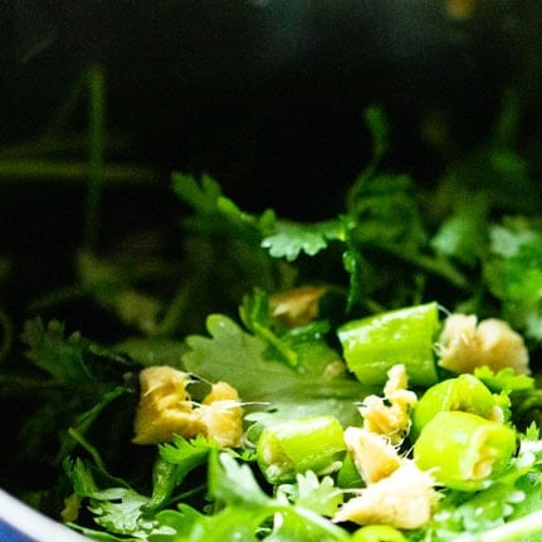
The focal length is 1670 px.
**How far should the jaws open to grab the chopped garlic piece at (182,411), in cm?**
About 0.8 cm.

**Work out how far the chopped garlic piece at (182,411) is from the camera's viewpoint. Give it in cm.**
About 21.3 cm.

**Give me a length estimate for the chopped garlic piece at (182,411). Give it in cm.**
About 1.3 cm.

